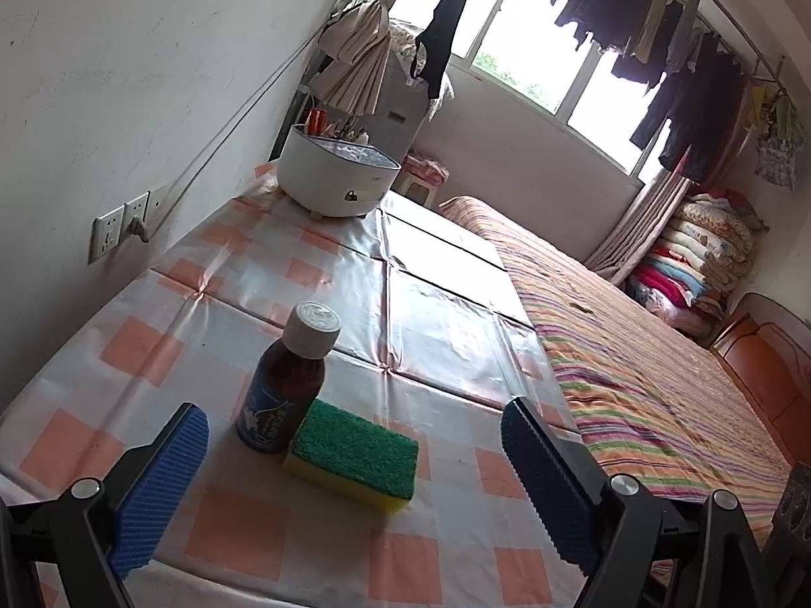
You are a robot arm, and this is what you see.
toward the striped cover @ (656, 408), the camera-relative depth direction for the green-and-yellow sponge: farther
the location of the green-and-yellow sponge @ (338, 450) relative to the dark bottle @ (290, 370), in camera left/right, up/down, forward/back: 2.7 cm right, 6.3 cm down and 3.0 cm forward
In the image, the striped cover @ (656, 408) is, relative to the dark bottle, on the right.
